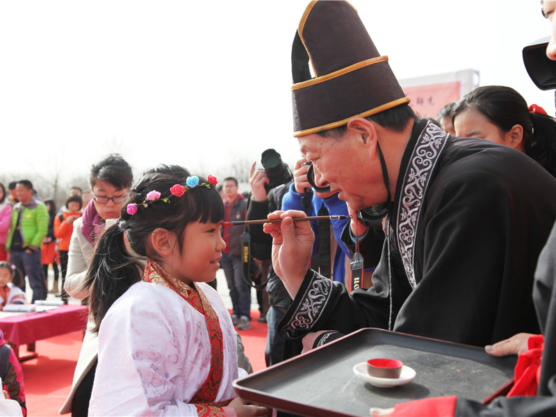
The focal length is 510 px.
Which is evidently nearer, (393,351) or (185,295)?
(393,351)

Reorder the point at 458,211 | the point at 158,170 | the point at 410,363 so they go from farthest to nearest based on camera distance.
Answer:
the point at 158,170, the point at 458,211, the point at 410,363

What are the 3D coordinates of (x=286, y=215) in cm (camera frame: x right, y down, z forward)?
(3, 3, 201)

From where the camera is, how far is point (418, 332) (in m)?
1.43

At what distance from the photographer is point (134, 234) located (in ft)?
6.43

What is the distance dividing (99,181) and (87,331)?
103 centimetres

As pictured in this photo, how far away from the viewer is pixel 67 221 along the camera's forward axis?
304 inches

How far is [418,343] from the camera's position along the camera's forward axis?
1.29m

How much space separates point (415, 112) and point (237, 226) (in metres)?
4.97

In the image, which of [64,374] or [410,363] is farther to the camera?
[64,374]

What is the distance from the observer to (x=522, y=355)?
100 cm

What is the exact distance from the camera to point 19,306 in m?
5.47

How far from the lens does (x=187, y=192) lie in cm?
193

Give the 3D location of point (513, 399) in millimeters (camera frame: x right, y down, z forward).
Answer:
(386, 313, 841)

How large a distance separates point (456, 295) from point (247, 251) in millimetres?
2220

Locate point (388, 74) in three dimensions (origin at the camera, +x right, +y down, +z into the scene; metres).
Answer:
(0.38, -0.47, 1.78)

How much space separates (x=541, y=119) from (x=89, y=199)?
8755 mm

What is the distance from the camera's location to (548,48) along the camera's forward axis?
3.56 ft

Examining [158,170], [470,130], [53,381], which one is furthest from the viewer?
[53,381]

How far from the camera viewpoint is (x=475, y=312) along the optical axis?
1.36 m

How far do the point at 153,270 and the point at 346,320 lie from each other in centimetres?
73

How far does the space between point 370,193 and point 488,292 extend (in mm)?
545

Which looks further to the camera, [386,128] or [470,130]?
[470,130]
